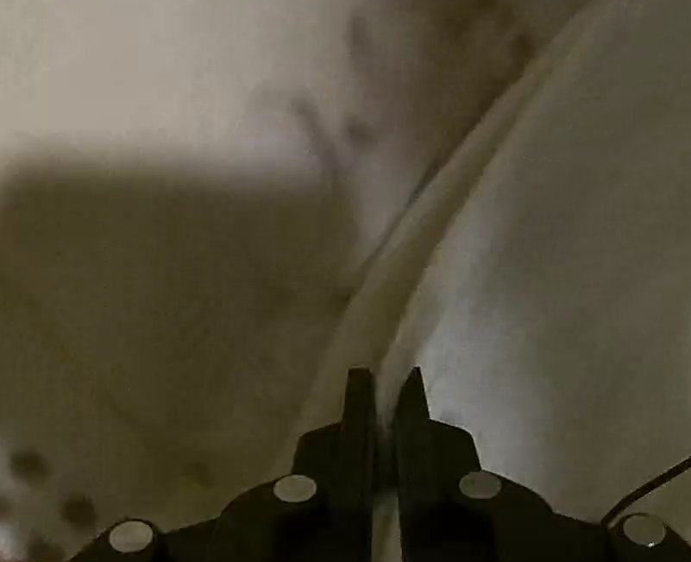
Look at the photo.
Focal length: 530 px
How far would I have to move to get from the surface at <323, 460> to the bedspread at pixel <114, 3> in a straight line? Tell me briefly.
About 12.3 cm, straight-line.

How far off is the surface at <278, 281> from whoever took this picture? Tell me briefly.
Approximately 13.9 cm.

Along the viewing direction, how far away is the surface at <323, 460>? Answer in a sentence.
The depth is 9.2 cm.

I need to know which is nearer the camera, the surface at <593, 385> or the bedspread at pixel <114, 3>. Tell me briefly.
Going with the bedspread at pixel <114, 3>.

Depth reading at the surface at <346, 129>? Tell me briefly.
Roughly 15.0 cm.

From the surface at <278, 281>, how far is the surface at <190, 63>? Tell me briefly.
Roughly 6.3 cm.

